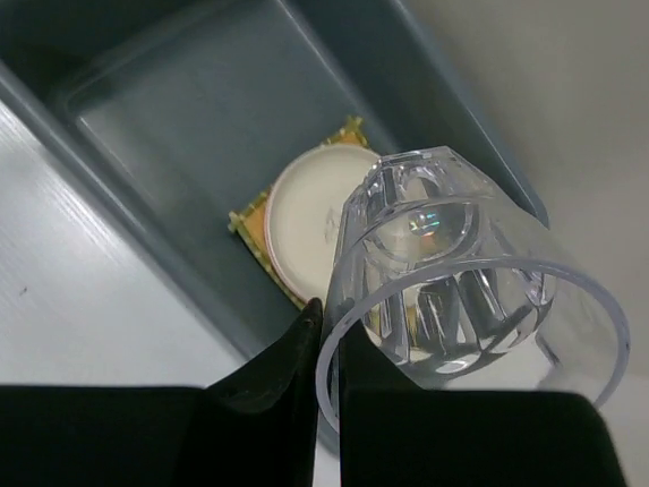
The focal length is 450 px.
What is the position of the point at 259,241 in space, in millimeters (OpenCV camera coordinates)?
(-75, -2, 527)

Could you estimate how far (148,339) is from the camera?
48.8cm

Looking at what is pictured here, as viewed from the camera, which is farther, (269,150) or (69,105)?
(269,150)

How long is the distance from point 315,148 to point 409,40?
0.529 feet

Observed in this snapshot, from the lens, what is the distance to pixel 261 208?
1.741 feet

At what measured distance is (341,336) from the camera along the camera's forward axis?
0.349ft

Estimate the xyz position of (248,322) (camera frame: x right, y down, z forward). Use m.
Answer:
(-0.088, 0.092, 0.521)

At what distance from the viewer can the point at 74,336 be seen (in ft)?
1.517

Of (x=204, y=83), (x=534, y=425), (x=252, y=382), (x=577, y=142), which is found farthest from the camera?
(x=204, y=83)

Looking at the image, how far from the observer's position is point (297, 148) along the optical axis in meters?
0.566

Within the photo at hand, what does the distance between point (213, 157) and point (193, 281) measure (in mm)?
196

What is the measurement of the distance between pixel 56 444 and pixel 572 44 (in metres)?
0.468

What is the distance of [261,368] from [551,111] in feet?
1.508

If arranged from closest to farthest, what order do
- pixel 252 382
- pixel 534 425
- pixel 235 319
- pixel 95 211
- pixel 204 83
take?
1. pixel 534 425
2. pixel 252 382
3. pixel 235 319
4. pixel 95 211
5. pixel 204 83

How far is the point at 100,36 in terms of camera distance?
47.1cm

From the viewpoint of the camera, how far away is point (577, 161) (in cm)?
45.5

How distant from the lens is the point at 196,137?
522 mm

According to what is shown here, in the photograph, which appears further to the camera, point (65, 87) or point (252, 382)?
point (65, 87)

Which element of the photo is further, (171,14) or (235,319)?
(171,14)

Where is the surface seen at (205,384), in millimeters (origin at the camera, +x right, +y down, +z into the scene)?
(-134, 159, 505)

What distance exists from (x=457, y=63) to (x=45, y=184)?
1.502ft

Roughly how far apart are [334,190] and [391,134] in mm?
121

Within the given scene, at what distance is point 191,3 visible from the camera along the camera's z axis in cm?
52.9
